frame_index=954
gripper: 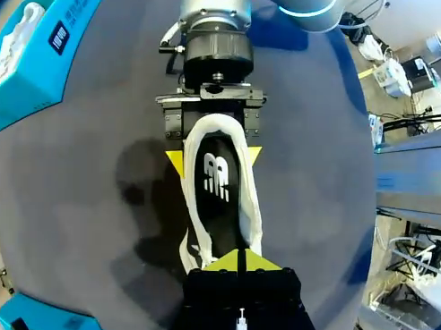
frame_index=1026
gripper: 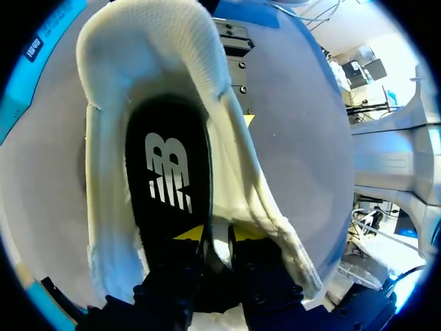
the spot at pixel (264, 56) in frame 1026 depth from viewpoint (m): 0.16
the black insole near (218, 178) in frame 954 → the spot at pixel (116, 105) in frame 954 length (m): 0.20
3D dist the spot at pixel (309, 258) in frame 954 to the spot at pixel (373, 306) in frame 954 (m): 2.27
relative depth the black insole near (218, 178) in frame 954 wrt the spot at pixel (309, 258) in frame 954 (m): -0.06
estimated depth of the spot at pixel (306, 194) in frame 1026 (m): 0.18
